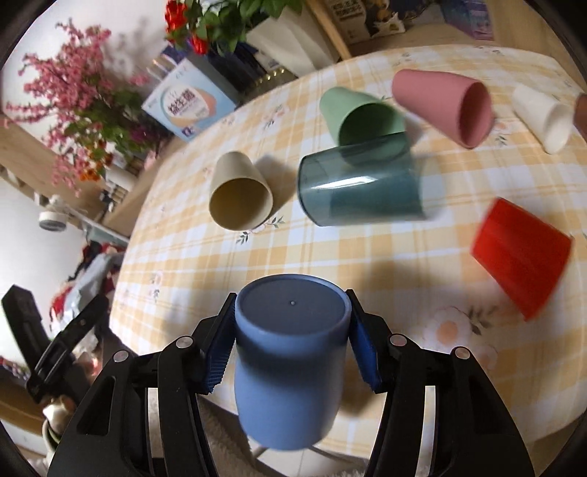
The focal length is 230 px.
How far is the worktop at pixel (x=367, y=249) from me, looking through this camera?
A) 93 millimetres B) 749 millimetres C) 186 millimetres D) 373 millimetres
C)
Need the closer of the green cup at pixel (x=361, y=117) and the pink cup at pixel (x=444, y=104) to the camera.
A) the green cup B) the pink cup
B)
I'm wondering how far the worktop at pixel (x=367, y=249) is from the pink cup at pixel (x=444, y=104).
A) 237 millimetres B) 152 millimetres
B)
